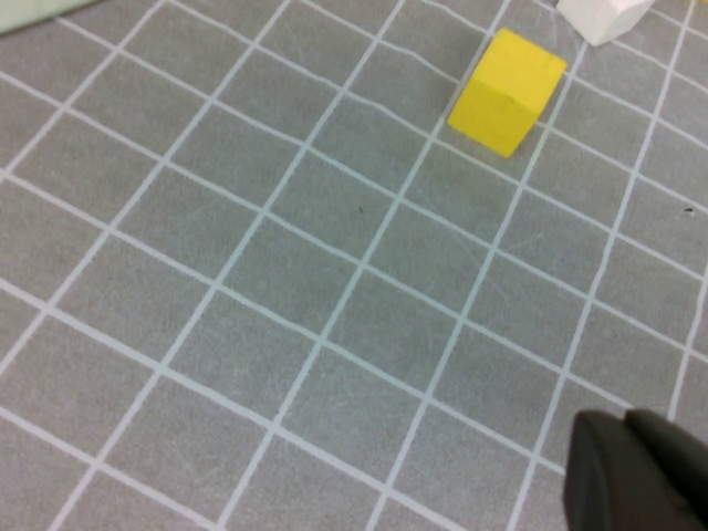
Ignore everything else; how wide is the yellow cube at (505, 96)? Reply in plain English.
In reality, the yellow cube at (505, 96) is 3.5 cm wide.
